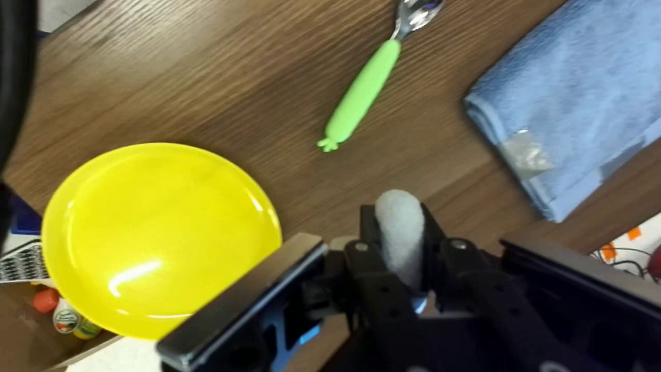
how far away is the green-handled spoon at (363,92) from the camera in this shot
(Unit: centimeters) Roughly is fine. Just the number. 30
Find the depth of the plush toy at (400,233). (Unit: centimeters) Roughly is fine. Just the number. 15
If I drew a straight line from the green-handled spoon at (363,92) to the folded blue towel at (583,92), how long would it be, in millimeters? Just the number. 189
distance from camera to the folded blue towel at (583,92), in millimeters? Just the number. 320
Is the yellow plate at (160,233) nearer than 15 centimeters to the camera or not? No.
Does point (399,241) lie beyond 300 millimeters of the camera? No.
